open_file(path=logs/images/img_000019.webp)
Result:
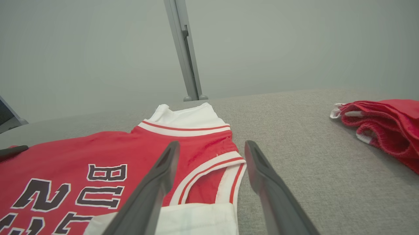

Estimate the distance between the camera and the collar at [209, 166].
about 7.3 in
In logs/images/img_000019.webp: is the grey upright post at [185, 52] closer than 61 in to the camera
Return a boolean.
true
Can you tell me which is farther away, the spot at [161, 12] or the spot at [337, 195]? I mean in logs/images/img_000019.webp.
the spot at [161, 12]
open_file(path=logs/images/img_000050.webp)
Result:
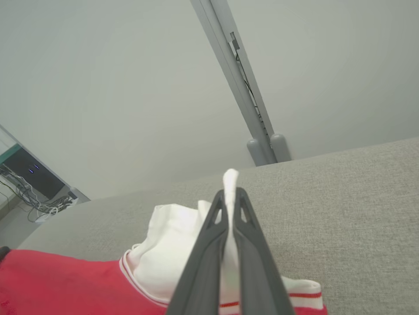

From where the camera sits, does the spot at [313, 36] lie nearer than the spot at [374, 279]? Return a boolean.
false
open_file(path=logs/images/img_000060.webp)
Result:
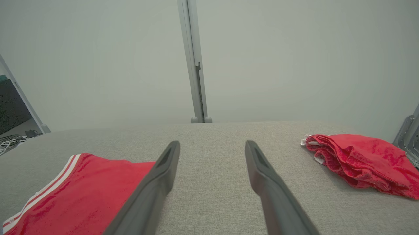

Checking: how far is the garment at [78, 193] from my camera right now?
about 9.7 in
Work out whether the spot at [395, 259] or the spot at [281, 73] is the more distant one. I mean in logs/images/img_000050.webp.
the spot at [281, 73]
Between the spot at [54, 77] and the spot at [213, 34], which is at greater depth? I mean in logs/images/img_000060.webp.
the spot at [54, 77]
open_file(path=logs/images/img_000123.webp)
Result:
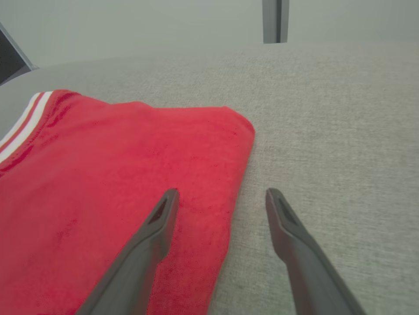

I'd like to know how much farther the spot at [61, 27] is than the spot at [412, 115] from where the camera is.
about 24.7 in
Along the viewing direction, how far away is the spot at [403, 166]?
about 5.0 in
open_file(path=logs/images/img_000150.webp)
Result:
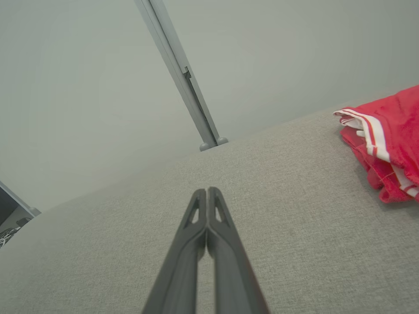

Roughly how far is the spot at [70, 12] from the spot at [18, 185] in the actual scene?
about 32.8 in
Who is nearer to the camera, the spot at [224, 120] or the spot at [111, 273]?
the spot at [111, 273]
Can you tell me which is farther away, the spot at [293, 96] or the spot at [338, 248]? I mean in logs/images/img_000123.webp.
the spot at [293, 96]
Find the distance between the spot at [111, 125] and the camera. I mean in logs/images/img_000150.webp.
about 31.6 in
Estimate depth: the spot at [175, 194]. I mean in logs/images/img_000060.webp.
about 10.4 in
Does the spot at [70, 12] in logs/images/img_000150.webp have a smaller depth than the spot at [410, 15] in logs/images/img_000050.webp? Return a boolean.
false
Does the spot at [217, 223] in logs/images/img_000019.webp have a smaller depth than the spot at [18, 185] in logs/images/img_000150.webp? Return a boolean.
true
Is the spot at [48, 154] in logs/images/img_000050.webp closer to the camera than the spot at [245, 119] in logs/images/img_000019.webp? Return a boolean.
false
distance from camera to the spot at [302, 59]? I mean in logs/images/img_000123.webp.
about 9.5 in
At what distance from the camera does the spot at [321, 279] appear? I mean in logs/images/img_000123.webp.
about 2.4 in
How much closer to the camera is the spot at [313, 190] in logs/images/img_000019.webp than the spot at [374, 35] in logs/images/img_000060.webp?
16.0 in
